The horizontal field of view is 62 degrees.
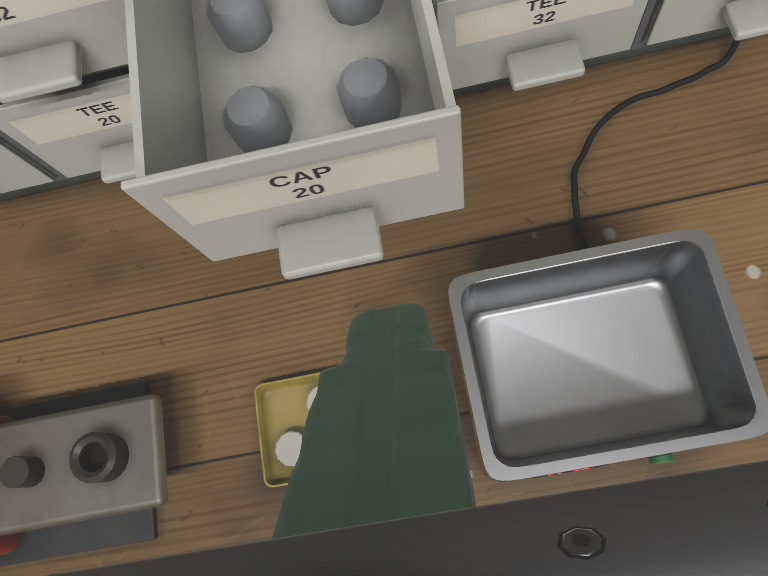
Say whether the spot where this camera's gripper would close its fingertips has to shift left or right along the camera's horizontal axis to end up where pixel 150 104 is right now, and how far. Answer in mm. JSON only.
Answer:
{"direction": "left", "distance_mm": 81}

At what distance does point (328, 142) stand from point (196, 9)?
0.146m

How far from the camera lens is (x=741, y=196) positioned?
1.884 feet

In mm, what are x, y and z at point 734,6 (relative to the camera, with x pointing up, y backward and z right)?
(136, -309, 170)

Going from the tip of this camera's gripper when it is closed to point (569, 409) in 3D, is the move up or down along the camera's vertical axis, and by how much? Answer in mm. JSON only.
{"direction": "down", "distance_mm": 75}

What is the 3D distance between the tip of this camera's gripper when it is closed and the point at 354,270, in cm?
42.3

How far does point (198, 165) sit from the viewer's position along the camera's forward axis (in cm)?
18.3

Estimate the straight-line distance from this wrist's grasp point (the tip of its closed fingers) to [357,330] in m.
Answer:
0.021

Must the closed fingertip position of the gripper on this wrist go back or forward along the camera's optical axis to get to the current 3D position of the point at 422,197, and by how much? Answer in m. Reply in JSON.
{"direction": "forward", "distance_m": 0.040}

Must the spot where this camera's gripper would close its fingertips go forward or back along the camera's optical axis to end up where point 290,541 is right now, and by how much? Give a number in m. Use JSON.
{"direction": "back", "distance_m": 0.111}

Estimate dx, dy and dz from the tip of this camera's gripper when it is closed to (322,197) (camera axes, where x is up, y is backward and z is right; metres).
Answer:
(0.047, -0.027, -0.024)

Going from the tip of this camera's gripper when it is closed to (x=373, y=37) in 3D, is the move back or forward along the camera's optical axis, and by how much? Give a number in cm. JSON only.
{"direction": "forward", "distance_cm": 7.9}

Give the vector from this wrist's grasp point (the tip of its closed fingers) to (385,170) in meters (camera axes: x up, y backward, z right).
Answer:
(0.053, -0.015, -0.003)

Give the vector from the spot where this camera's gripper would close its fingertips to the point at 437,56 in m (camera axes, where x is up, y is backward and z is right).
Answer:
(0.087, -0.009, 0.013)

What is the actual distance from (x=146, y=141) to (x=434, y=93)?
0.333 ft

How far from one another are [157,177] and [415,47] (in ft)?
0.420

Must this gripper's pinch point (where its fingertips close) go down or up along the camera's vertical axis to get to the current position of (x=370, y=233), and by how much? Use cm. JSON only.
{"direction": "up", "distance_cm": 3.5}

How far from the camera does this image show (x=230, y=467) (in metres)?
0.571

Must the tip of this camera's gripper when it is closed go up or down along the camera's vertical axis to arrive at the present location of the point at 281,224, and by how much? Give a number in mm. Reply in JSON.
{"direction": "up", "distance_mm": 39}

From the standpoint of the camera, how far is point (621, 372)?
0.482 meters
